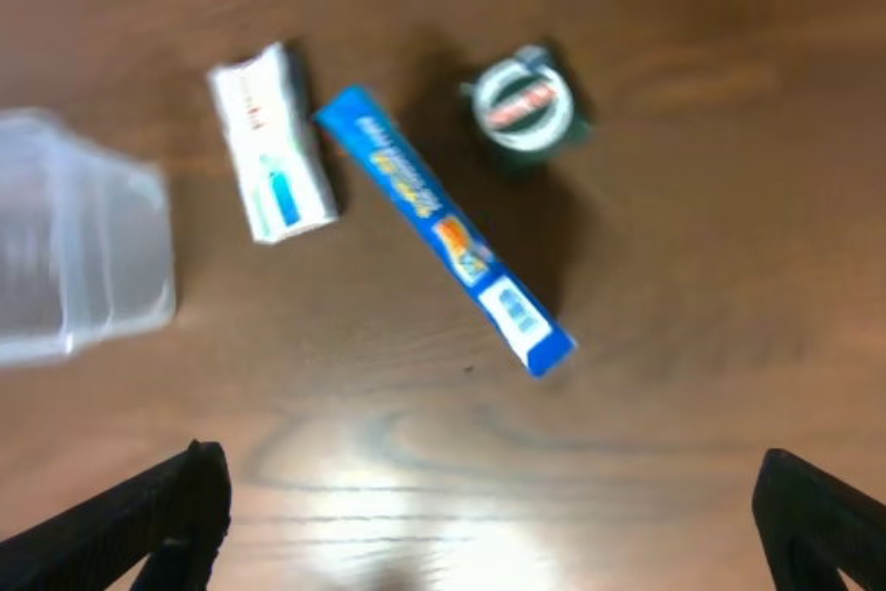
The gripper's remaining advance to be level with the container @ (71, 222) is 203 millimeters.
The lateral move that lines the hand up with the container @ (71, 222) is 229 millimeters to the left.
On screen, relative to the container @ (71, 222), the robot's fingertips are lower.
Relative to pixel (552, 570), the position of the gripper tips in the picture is higher.
